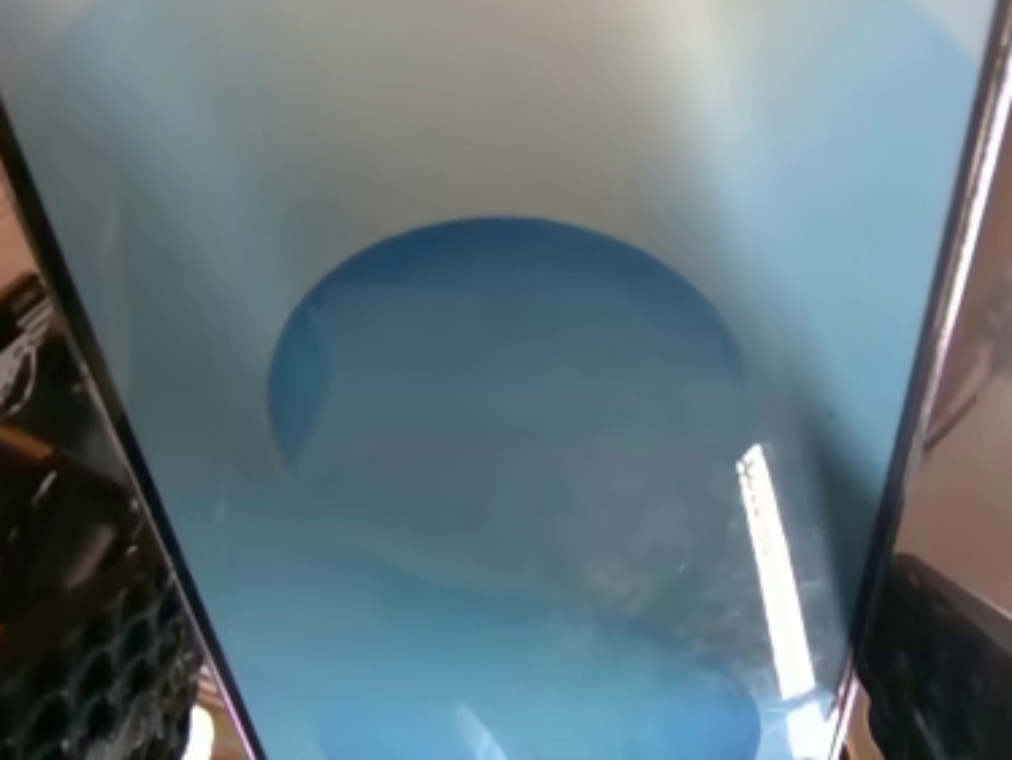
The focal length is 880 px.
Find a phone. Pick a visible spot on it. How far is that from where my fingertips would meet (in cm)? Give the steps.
Where the fingertips would meet: pixel (536, 586), depth ≈ 9.5 cm
Phone: pixel (493, 106), depth ≈ 6.8 cm
Ahead = object depth − fingertip depth = 6.8 − 9.5 = -2.7 cm
Right of the fingertips ≈ -0.3 cm
Down from the fingertips ≈ -4.7 cm
Straight-line distance = √(ahead² + right² + down²) = √((-2.7)² + (-0.3)² + (-4.7)²) = 5.4 cm
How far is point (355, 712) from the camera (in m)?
0.10
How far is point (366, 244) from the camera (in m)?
0.07
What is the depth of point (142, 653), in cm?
8.1
